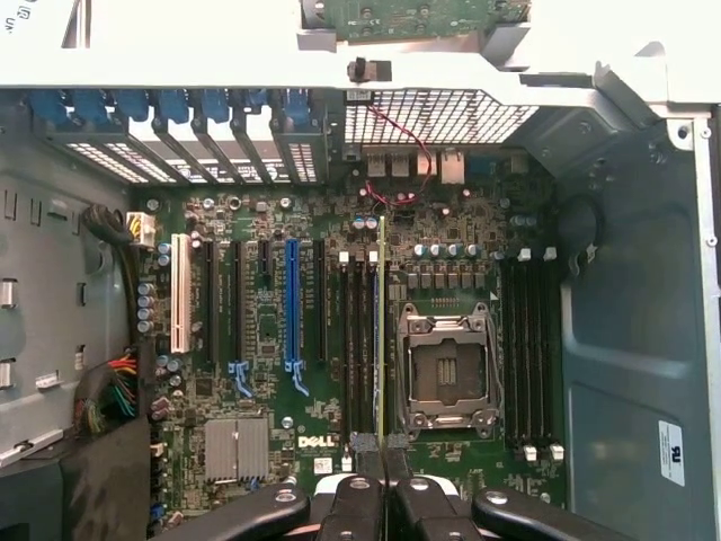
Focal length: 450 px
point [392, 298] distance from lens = 0.339 meters
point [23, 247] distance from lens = 0.222 meters
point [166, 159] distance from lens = 0.275 meters
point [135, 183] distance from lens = 0.322 meters
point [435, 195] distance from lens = 0.345 meters
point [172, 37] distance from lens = 0.359 meters
